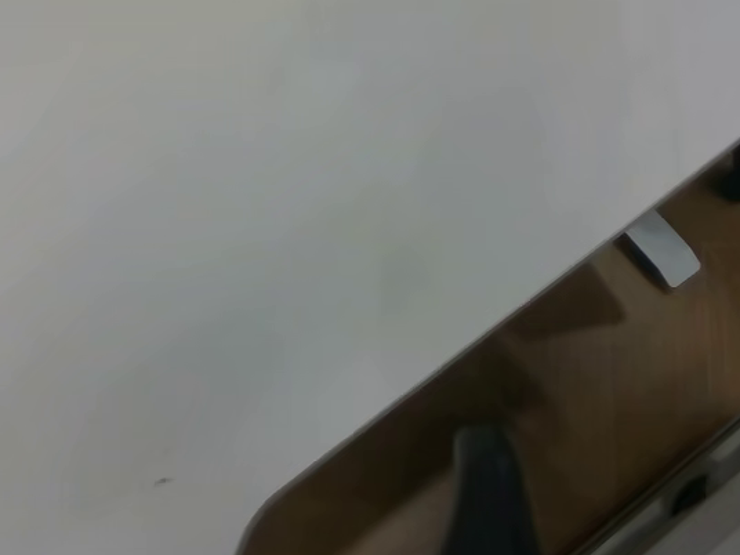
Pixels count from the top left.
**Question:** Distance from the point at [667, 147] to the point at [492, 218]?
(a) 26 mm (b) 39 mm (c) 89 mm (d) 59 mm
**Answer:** (c) 89 mm

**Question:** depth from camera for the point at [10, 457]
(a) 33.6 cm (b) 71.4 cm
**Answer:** (a) 33.6 cm

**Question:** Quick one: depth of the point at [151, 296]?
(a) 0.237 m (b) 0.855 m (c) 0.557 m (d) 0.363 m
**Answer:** (d) 0.363 m

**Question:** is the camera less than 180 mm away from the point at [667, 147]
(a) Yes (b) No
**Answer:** (b) No

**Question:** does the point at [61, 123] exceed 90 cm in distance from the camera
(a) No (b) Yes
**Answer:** (a) No

